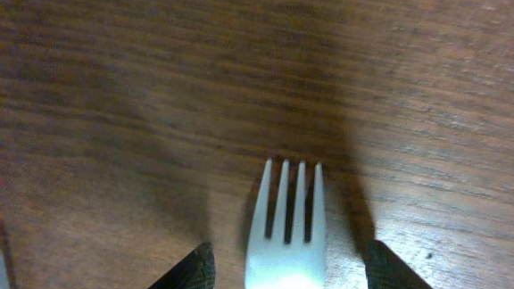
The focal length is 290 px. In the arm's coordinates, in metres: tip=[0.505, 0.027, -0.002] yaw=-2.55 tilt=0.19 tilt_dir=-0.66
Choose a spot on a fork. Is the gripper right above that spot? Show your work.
Fork: pixel (284, 283)
Going straight down, the gripper lands at: (282, 257)
Offset right in the picture: about 0.001 m
Offset up in the picture: about -0.007 m
Picture right, in the arm's axes = (cos(yaw), sin(yaw)) = (cos(-2.55), sin(-2.55)) = (-0.830, -0.558)
Picture up, in the arm's axes = (-sin(yaw), cos(yaw)) = (0.558, -0.830)
Move = offset right * picture right + offset up * picture up = 0.001 * (-0.830, -0.558) + (-0.007) * (0.558, -0.830) = (-0.005, 0.005) m
Goal = tip + move = (0.505, 0.027) + (-0.005, 0.005) = (0.500, 0.032) m
Distance to move = sqrt((-0.005)^2 + 0.005^2) = 0.007 m
Lined up (within 0.02 m)? 0.007 < 0.02, so yes
